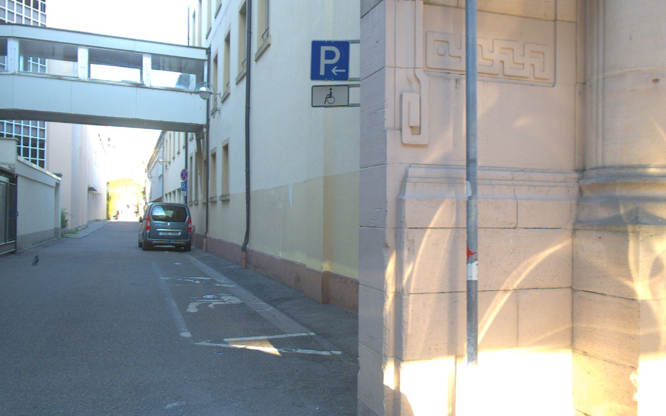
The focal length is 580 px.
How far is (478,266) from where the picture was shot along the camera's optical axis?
304 cm

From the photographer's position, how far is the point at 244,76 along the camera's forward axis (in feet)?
49.0

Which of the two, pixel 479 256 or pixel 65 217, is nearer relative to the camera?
pixel 479 256

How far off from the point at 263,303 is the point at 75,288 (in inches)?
131

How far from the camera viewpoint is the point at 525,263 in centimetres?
343

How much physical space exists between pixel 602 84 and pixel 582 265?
1.07 metres

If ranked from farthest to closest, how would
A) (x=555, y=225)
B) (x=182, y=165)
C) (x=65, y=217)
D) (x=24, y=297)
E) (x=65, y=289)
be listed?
(x=182, y=165)
(x=65, y=217)
(x=65, y=289)
(x=24, y=297)
(x=555, y=225)

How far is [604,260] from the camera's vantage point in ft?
11.1

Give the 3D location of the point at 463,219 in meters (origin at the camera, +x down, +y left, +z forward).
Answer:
(0.06, -0.74, 3.30)

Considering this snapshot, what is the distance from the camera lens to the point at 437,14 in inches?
134

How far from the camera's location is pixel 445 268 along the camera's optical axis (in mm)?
3273

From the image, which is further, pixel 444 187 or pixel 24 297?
pixel 24 297

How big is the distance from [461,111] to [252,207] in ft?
35.4

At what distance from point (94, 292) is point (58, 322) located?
99.5 inches

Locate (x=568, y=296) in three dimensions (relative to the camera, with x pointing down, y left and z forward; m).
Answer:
(0.51, -1.44, 3.52)

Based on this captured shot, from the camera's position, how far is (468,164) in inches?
132

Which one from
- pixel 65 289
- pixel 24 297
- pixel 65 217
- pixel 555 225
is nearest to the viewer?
pixel 555 225

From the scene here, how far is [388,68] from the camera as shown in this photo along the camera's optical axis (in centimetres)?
331

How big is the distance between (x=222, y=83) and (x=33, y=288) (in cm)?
1071

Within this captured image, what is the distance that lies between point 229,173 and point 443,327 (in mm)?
15478

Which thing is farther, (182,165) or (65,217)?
(182,165)

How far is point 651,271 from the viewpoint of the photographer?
3101mm

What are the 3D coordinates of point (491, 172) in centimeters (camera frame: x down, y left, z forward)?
(-20, -94, 344)
